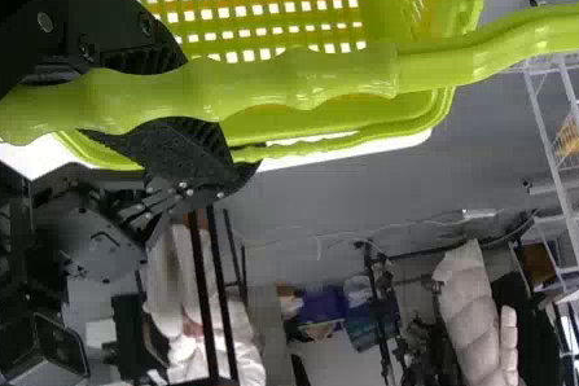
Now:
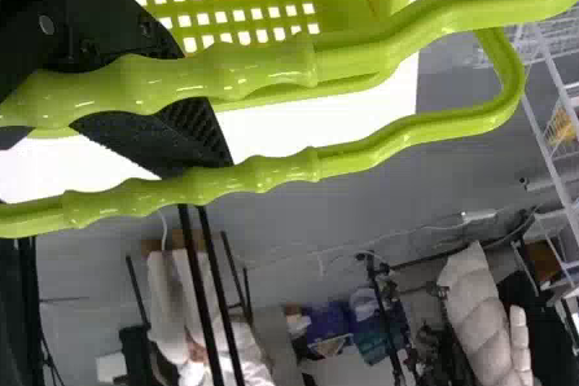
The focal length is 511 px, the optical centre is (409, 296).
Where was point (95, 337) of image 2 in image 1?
[86, 301]
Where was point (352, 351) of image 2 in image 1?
[342, 336]
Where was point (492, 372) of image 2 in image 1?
[479, 369]
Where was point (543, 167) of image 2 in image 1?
[547, 173]
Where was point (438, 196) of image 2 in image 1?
[441, 191]
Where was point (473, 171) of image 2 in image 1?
[478, 170]
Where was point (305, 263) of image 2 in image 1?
[303, 246]
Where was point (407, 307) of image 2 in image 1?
[400, 298]
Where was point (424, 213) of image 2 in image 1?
[425, 207]
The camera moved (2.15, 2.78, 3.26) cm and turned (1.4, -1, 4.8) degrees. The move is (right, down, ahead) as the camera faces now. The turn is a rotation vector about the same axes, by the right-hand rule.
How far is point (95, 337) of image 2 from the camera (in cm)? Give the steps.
Same point in image 1: (86, 301)
Lens distortion: small
Corrected for the turn = (86, 301) rotated by (-1.4, 1, -4.8) degrees = (100, 340)
Parallax in x = 100 - 95 = 5 px, too small to triangulate
Estimated depth ≈ 343.5 cm
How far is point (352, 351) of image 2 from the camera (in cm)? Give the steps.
Same point in image 1: (342, 336)
Lens distortion: small
Corrected for the turn = (342, 336) rotated by (-1.4, 1, -4.8) degrees = (355, 354)
Parallax in x = 355 - 352 = 3 px, too small to triangulate
Estimated depth ≈ 496.2 cm
